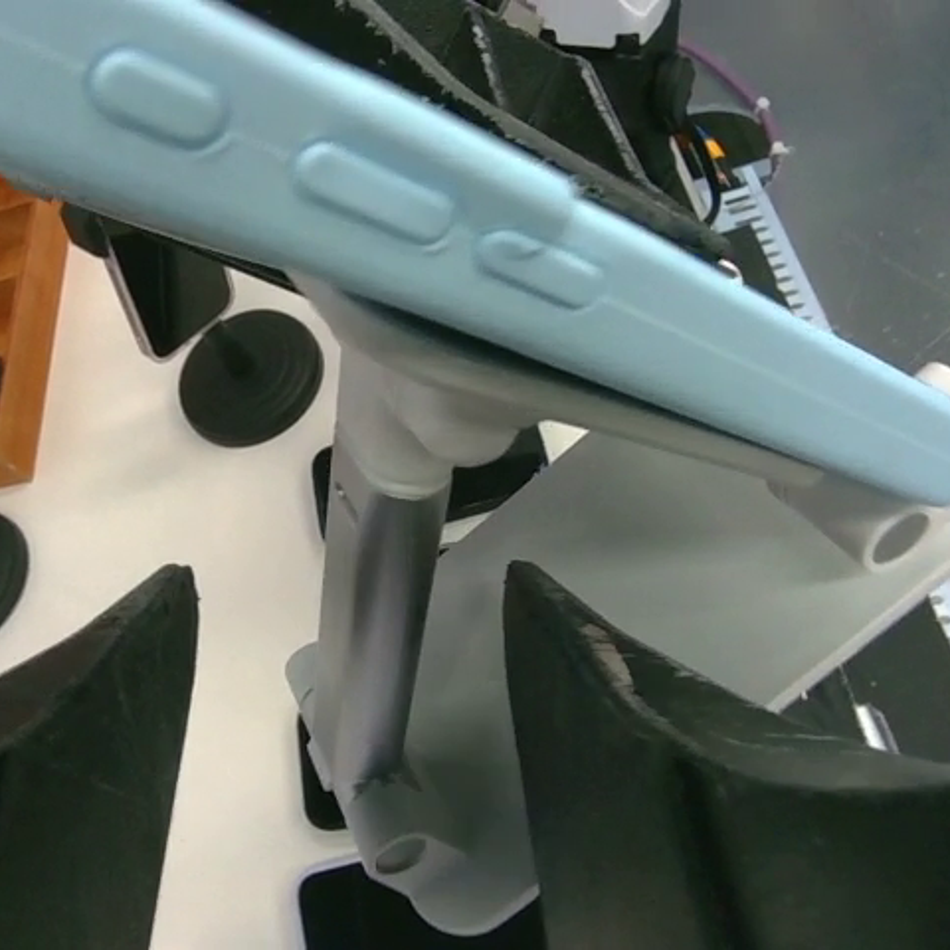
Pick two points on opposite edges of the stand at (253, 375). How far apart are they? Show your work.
Real size ≈ 11.2 cm
Edge pixels: (183, 411), (318, 344)
Size in pixels = √((318 − 183)² + (411 − 344)²) = 151 px
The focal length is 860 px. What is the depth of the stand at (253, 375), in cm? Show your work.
Distance = focal length × real size ÷ size in pixels = 860 × 11.2 ÷ 151 = 63.8 cm
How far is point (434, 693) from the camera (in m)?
0.143
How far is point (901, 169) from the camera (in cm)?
54.9
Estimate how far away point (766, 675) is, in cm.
12.0
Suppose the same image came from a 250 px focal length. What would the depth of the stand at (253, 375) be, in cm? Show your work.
Distance = focal length × real size ÷ size in pixels = 250 × 11.2 ÷ 151 = 18.5 cm
